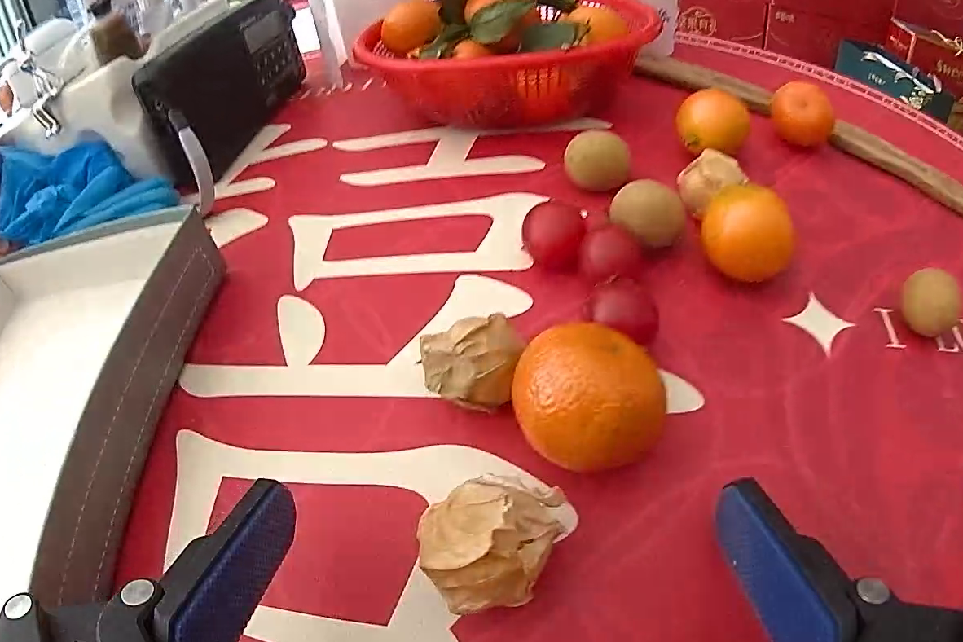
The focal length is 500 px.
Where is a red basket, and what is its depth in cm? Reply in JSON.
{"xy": [508, 71], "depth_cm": 18.4}
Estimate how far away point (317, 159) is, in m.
0.25
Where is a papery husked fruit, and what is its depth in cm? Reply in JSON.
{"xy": [488, 543], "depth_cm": 9.2}
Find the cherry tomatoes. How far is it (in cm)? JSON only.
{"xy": [622, 311], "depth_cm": 13.5}
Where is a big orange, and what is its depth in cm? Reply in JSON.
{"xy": [590, 397], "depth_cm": 10.3}
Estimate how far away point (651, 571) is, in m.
0.11
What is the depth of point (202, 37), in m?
0.21
